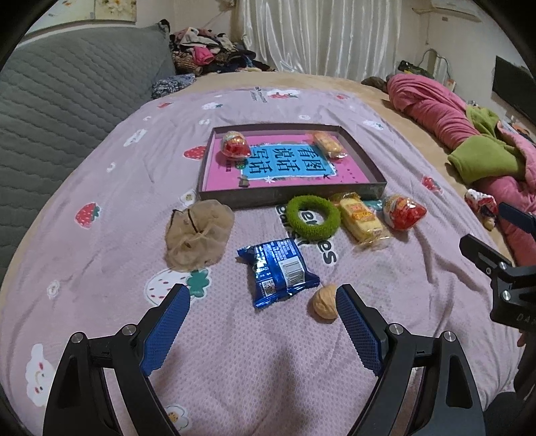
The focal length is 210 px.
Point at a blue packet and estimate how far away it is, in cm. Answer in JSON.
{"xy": [276, 272], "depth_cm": 20.3}
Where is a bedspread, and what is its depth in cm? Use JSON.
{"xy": [101, 255], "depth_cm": 22.6}
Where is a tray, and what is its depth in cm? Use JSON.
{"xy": [290, 194], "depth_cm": 29.3}
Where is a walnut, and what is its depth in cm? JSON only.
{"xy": [324, 304], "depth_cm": 17.8}
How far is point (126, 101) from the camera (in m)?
0.66
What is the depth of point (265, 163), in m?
0.37
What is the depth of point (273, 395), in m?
0.14
